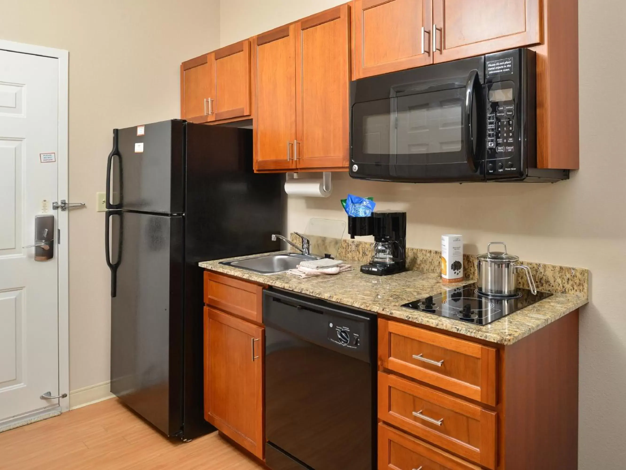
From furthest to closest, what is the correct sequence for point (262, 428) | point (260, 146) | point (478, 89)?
point (260, 146) > point (262, 428) > point (478, 89)

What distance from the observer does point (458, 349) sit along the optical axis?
140 cm

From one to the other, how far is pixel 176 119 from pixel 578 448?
2.30 metres

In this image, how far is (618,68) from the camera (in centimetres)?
165

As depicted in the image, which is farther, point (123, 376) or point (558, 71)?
point (123, 376)

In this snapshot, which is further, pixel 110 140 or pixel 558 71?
pixel 110 140

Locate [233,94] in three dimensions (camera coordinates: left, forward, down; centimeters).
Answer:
(44, 271, -79)

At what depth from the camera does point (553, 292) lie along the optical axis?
1821 mm

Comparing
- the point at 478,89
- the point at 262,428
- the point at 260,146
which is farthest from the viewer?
the point at 260,146

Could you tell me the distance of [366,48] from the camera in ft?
6.57

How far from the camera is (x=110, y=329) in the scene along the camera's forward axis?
2955 mm

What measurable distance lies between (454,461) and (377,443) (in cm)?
30

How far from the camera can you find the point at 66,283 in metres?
2.75

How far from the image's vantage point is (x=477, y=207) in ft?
6.73

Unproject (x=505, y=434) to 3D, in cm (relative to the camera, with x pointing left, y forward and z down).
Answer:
(-53, 134, 55)

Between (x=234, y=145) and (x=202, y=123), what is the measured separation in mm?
550

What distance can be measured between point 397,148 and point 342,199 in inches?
31.2

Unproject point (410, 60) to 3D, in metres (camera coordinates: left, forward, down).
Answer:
(-0.37, 1.84, -0.66)

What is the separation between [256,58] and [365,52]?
30.4 inches

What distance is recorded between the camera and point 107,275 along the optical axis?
2932 mm

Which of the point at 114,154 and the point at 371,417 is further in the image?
the point at 114,154

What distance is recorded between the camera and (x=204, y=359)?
2482 millimetres

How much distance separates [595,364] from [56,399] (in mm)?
2718
